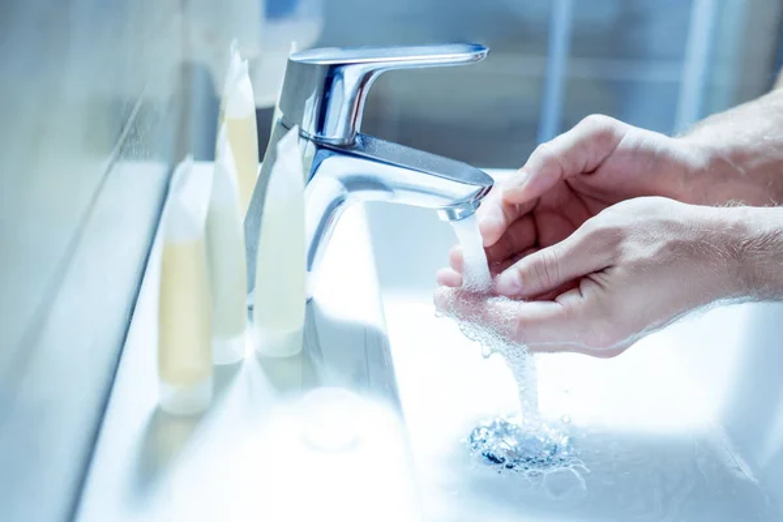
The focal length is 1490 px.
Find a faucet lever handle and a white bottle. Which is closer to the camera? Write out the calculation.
Faucet lever handle: pixel (350, 80), depth ≈ 69.6 cm
White bottle: pixel (184, 296), depth ≈ 62.6 cm
Comparison: 62.6 < 69.6
Closer to the camera: white bottle
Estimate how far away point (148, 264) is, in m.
0.778
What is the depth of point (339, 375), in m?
0.687
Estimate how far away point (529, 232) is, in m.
0.894
